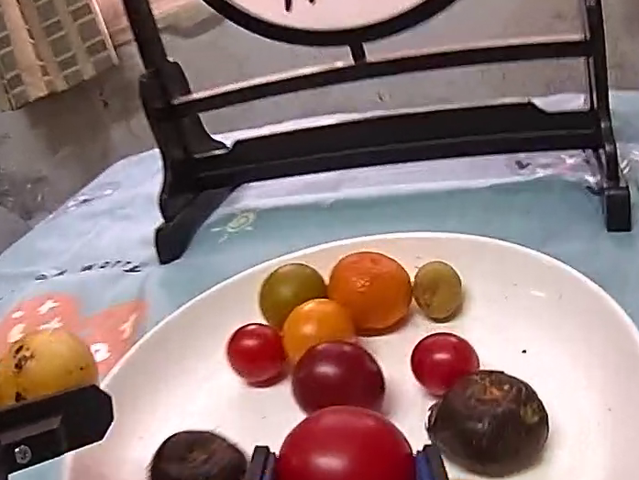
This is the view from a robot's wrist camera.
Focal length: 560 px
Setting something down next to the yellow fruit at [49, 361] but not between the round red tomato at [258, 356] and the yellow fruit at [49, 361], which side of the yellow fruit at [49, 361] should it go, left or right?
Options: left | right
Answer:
left
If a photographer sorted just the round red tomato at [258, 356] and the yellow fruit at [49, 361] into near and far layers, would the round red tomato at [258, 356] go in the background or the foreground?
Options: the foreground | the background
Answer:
the background
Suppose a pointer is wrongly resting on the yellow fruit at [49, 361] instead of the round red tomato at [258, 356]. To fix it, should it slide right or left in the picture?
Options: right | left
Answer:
right
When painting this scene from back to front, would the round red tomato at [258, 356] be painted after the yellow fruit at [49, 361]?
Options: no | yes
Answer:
no
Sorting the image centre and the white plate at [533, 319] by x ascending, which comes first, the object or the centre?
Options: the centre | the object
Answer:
the centre
